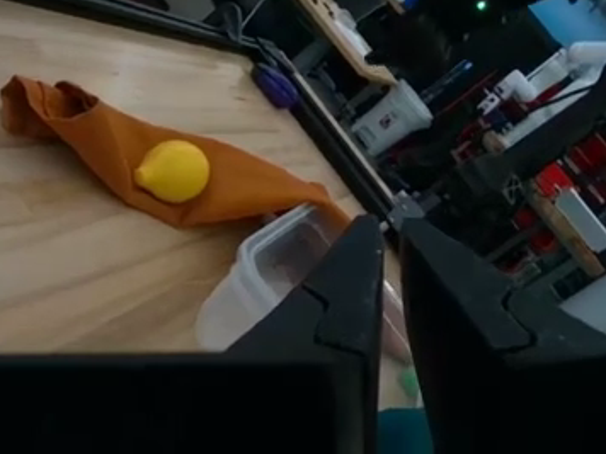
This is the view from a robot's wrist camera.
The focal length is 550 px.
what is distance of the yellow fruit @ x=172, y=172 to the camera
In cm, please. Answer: 37.6cm
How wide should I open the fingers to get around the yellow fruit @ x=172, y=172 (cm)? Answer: 4.7cm
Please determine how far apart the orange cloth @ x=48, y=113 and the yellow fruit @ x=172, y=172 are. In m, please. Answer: 0.088m
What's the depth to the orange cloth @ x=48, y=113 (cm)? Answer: 31.6cm
